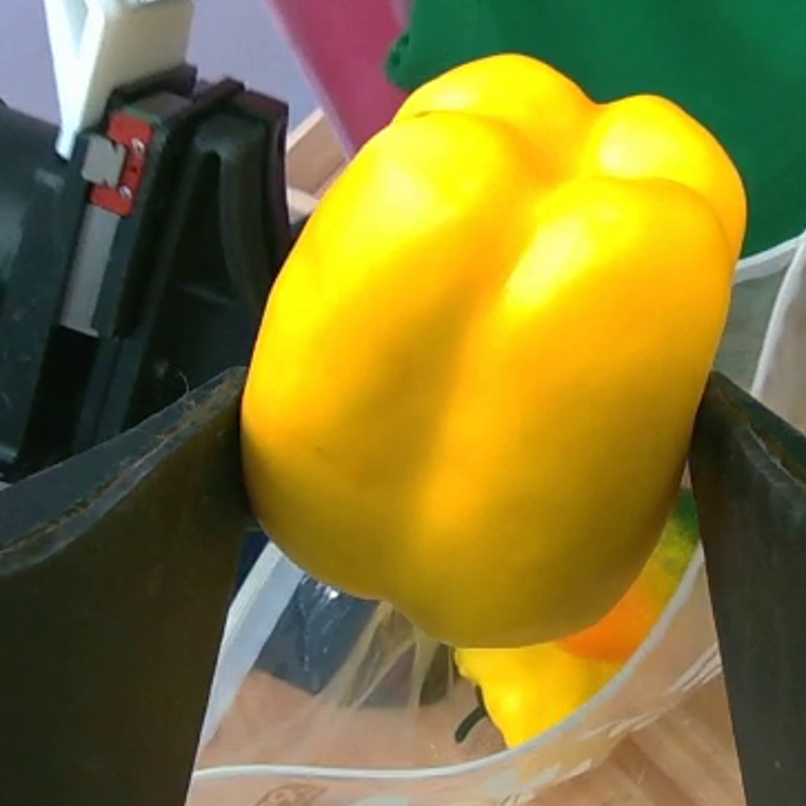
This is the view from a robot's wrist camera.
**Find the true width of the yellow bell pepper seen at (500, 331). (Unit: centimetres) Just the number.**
6.2

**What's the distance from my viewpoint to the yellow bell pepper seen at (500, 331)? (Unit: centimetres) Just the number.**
10.9

